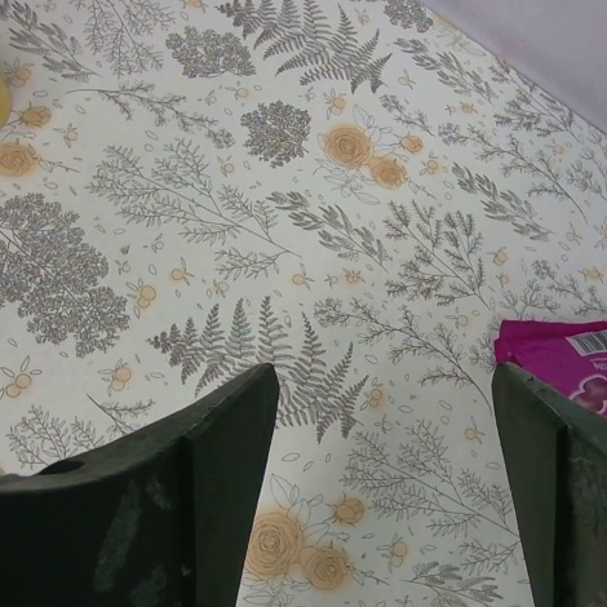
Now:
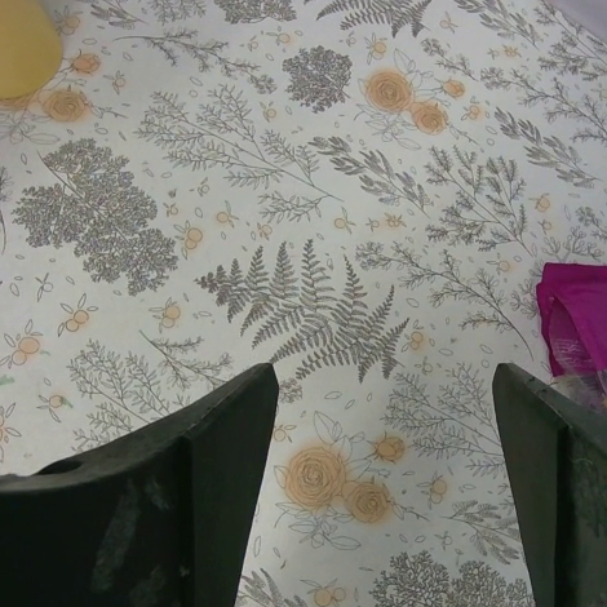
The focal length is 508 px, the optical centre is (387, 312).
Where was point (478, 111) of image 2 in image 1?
[436, 166]
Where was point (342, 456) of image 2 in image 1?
[300, 521]
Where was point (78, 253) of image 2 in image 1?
[22, 314]
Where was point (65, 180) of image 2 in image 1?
[10, 236]
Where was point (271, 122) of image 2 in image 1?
[229, 176]
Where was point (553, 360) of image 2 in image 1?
hidden
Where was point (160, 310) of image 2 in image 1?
[110, 372]
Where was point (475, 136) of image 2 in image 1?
[433, 190]
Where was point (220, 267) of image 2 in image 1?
[174, 327]
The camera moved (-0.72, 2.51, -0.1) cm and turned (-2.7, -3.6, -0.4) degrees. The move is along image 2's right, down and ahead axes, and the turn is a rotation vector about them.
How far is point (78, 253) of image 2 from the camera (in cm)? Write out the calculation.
Match in image 1: (22, 314)
Lens distortion: small
Corrected for the turn = (22, 314) rotated by (2.7, 3.6, 0.4) degrees = (68, 288)
Shift in y = 288 - 253 = 35 px
Pixels from centre = 288 - 312 = -24 px
Depth = (focal length * move down - pixels from centre * move ahead) / shift = (508 * 2.51 - (-24) * (-0.1)) / 35 = (1275.08 - 2.4) / 35 = 1272.68 / 35 = 36.4 cm
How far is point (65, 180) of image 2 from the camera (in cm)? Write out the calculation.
Match in image 1: (10, 236)
Lens distortion: too large to triangulate
Estimated depth ~ 36.7 cm
